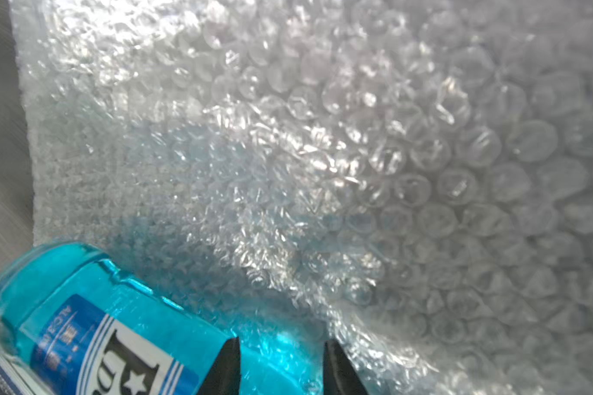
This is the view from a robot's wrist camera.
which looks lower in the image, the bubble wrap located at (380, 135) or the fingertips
the fingertips

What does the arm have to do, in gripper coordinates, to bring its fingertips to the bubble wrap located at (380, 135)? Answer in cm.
2.7 cm to the right, then 6.1 cm up, then 2.3 cm forward

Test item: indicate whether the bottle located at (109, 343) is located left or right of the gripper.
left

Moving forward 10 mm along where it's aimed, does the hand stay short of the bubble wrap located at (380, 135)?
yes

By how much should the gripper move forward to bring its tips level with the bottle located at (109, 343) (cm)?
0.7 cm

